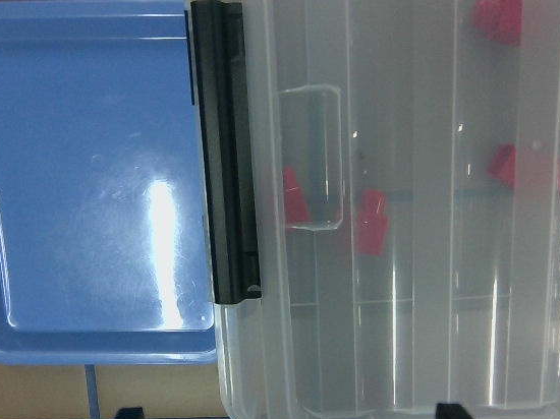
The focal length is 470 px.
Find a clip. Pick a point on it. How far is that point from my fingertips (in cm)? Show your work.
Where the fingertips would meet: at (286, 415), depth ≈ 16.0 cm
Clip: at (227, 153), depth ≈ 27.1 cm
Forward = object depth - fingertip depth = 27.1 - 16.0 = 11.1 cm
Right of the fingertips ≈ -2.5 cm
Down from the fingertips ≈ -11.1 cm
Total distance = √(forward² + right² + down²) = √(11.1² + (-2.5)² + (-11.1)²) = 15.9 cm
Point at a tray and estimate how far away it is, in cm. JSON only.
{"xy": [74, 203], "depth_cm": 45.5}
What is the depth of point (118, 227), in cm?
45.9
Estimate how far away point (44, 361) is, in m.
0.464
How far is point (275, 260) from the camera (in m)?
0.282
